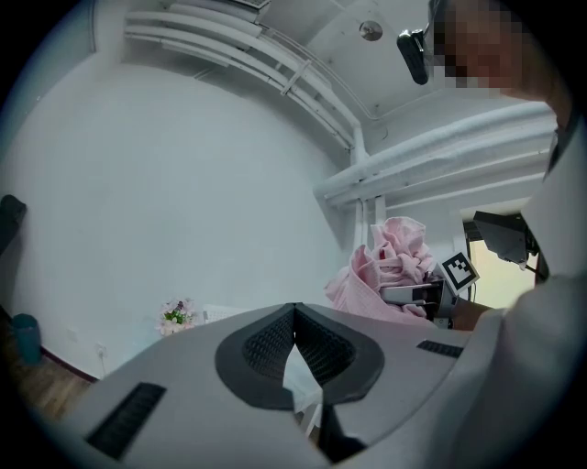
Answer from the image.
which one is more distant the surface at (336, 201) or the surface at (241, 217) The surface at (336, 201) is further.
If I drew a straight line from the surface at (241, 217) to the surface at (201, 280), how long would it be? That's roughly 46.0 centimetres.
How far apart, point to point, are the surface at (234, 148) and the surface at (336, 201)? Looks like 104.2 centimetres.
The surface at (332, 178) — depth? It's about 119.1 centimetres away.
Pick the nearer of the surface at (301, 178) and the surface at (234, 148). It looks like the surface at (234, 148) is nearer.
